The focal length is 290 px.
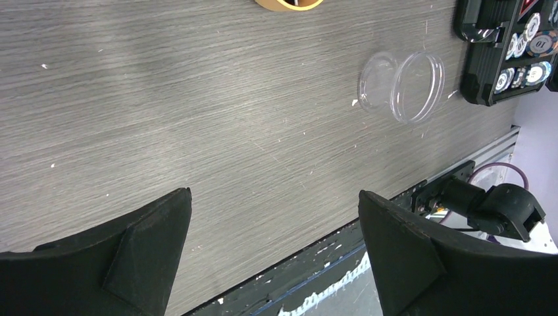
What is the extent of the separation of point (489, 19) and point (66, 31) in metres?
0.52

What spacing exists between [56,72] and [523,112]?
889mm

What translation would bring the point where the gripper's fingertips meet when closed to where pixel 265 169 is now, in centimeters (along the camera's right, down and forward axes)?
(-1.3, -0.7, 17.6)

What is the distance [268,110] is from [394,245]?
0.22 metres

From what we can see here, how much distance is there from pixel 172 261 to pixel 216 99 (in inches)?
6.90

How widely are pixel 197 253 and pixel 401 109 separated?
0.945 feet

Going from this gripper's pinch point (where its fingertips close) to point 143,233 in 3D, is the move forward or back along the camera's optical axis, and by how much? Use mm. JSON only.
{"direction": "back", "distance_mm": 52}

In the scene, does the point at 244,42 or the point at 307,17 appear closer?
the point at 244,42

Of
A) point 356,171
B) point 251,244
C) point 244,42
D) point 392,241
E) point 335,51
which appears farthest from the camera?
point 356,171

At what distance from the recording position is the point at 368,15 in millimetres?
328

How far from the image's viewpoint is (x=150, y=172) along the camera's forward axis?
257mm

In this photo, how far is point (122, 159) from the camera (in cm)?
24.1

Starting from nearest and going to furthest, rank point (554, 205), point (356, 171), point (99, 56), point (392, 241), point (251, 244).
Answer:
point (392, 241), point (99, 56), point (251, 244), point (356, 171), point (554, 205)

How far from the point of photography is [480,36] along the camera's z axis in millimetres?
408

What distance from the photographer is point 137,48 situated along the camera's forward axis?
0.22 m

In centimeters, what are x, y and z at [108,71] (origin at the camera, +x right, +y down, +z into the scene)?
(-13.0, -6.7, 21.4)

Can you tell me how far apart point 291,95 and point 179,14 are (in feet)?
0.44

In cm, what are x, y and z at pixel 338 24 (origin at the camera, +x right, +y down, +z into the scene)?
(6.6, -14.8, 31.0)

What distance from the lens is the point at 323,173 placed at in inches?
14.92

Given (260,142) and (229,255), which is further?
(229,255)

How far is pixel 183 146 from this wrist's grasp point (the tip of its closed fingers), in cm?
14.8

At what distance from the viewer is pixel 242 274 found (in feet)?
1.19

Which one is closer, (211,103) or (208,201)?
(211,103)

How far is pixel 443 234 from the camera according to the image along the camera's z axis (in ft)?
0.28

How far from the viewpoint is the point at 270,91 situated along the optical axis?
29.4 cm

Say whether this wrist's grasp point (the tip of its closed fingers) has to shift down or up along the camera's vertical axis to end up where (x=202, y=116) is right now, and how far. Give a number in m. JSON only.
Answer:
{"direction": "up", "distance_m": 0.059}

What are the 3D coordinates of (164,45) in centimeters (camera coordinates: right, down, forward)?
(-9.3, -9.2, 22.8)
